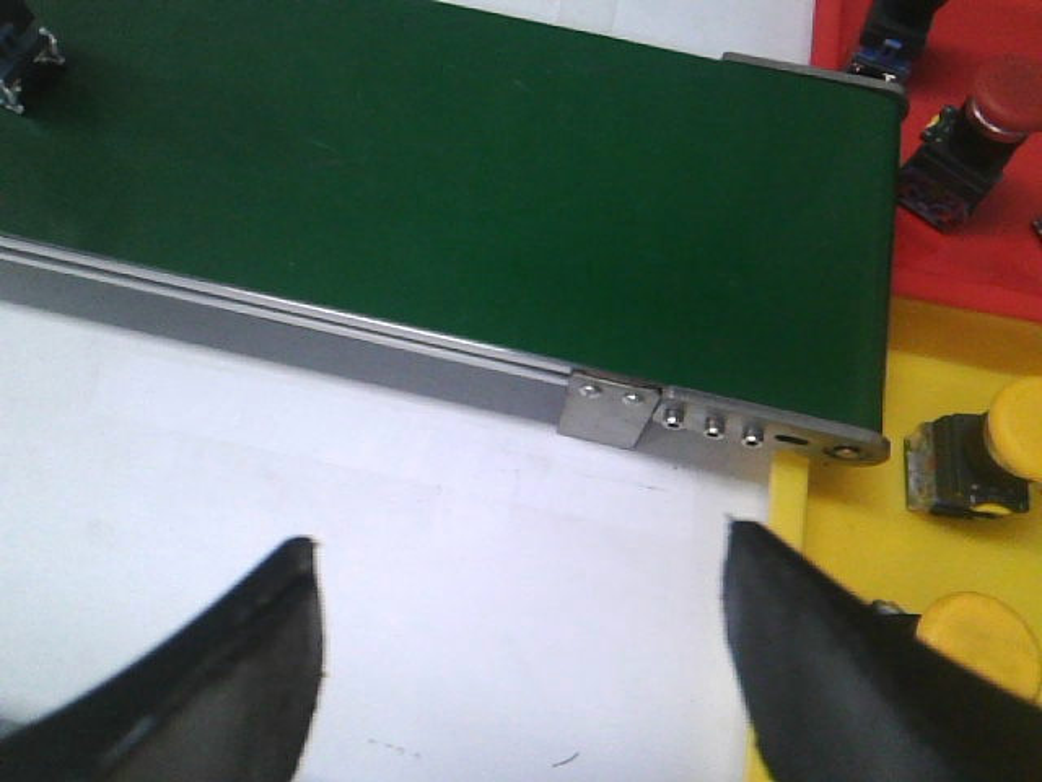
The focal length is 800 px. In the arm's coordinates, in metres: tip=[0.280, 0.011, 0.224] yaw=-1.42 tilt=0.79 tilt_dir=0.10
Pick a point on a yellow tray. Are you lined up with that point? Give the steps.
Yellow tray: at (977, 367)
Spot straight below the gripper: (511, 684)
Error right in the image ≈ 0.210 m
Error up in the image ≈ 0.130 m
Image right, in the arm's axes = (cos(yaw), sin(yaw)) = (cos(-1.42), sin(-1.42)) = (0.150, -0.989)
Image up, in the arm's axes = (-sin(yaw), cos(yaw)) = (0.989, 0.150)
Move = error right × image right + error up × image up = 0.210 × (0.150, -0.989) + 0.130 × (0.989, 0.150) = (0.160, -0.188) m
Target = tip + move = (0.280, 0.011) + (0.160, -0.188) = (0.440, -0.177) m
Distance to move = √(0.160² + (-0.188)²) = 0.247 m
Lined up (within 0.02 m)? 0.247 ≥ 0.02, so no
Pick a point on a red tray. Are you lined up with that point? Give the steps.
Red tray: at (993, 269)
Spot straight below the gripper: (511, 684)
Error right in the image ≈ 0.228 m
Error up in the image ≈ 0.179 m
Image right, in the arm's axes = (cos(yaw), sin(yaw)) = (cos(-1.42), sin(-1.42)) = (0.150, -0.989)
Image up, in the arm's axes = (-sin(yaw), cos(yaw)) = (0.989, 0.150)
Move = error right × image right + error up × image up = 0.228 × (0.150, -0.989) + 0.179 × (0.989, 0.150) = (0.211, -0.199) m
Target = tip + move = (0.280, 0.011) + (0.211, -0.199) = (0.491, -0.188) m
Distance to move = √(0.211² + (-0.199)²) = 0.290 m
Lined up (within 0.02 m)? 0.290 ≥ 0.02, so no
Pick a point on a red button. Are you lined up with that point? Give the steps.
Red button: at (977, 132)
Spot straight below the gripper: (511, 684)
Error right in the image ≈ 0.196 m
Error up in the image ≈ 0.209 m
Image right, in the arm's axes = (cos(yaw), sin(yaw)) = (cos(-1.42), sin(-1.42)) = (0.150, -0.989)
Image up, in the arm's axes = (-sin(yaw), cos(yaw)) = (0.989, 0.150)
Move = error right × image right + error up × image up = 0.196 × (0.150, -0.989) + 0.209 × (0.989, 0.150) = (0.236, -0.162) m
Target = tip + move = (0.280, 0.011) + (0.236, -0.162) = (0.516, -0.151) m
Distance to move = √(0.236² + (-0.162)²) = 0.286 m
Lined up (within 0.02 m)? 0.286 ≥ 0.02, so no
